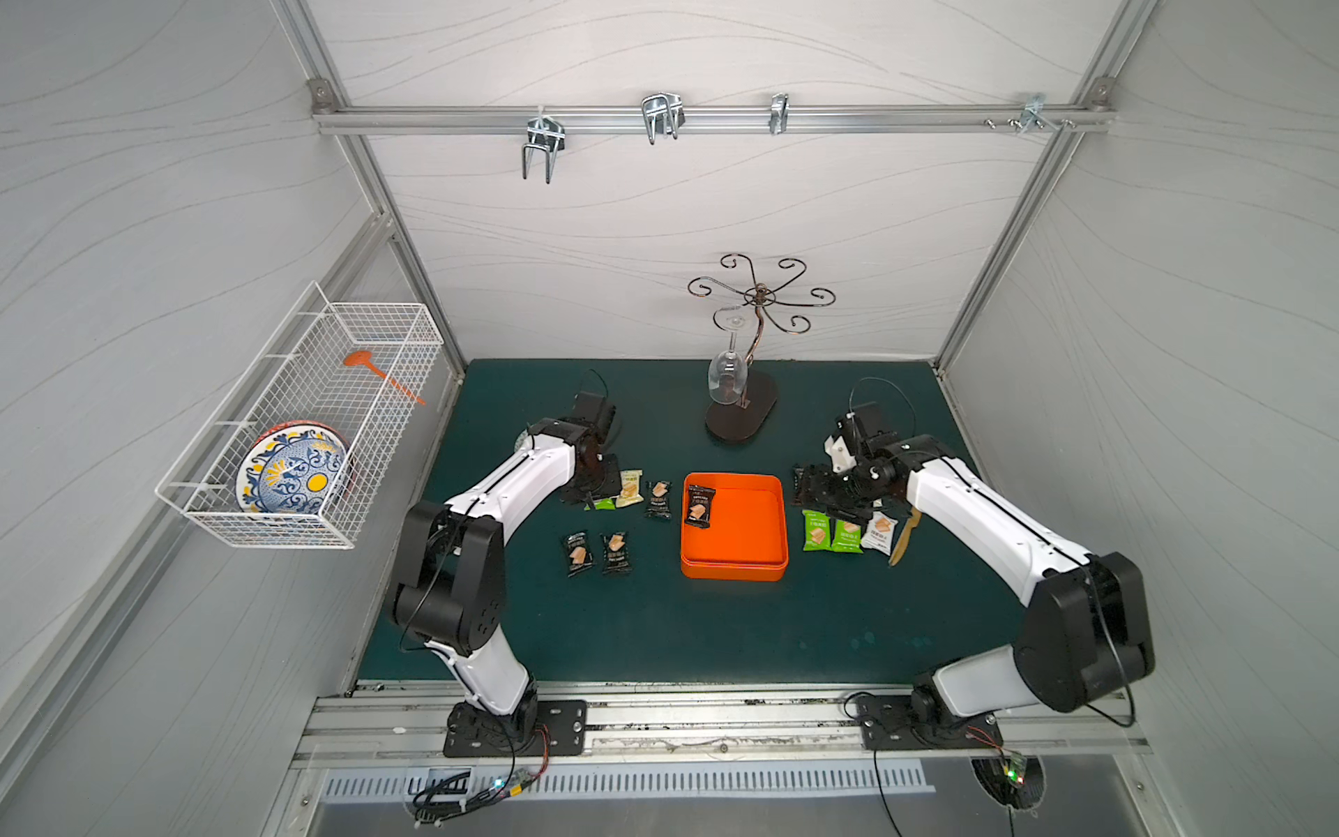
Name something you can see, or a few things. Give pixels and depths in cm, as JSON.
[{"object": "black cookie packet", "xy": [616, 563], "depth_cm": 90.3}, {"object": "black cookie packet in box", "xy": [580, 558], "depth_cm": 90.4}, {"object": "metal glass holder stand", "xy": [759, 397], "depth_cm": 114.4}, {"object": "metal hook small", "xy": [780, 113], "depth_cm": 80.5}, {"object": "metal hook", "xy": [1031, 115], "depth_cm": 78.1}, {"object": "metal hook", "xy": [663, 114], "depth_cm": 78.5}]
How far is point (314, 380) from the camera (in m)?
0.741
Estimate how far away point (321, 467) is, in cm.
64.0
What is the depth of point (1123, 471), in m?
0.771
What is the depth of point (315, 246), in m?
0.794
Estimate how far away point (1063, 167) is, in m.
0.886
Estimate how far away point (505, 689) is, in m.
0.615
